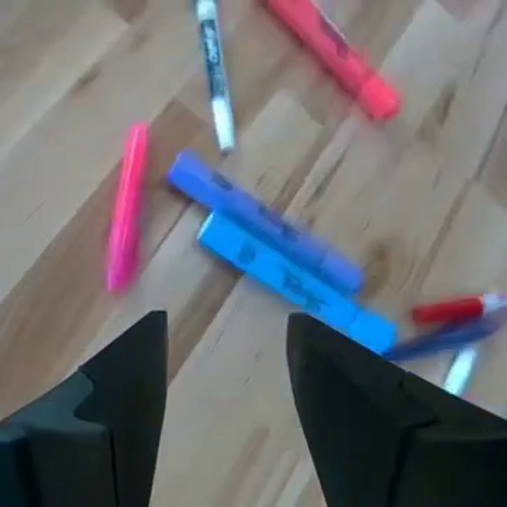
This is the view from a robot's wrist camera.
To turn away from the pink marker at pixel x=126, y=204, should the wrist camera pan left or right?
Right
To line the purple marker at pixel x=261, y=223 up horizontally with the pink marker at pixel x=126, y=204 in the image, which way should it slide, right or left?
Left
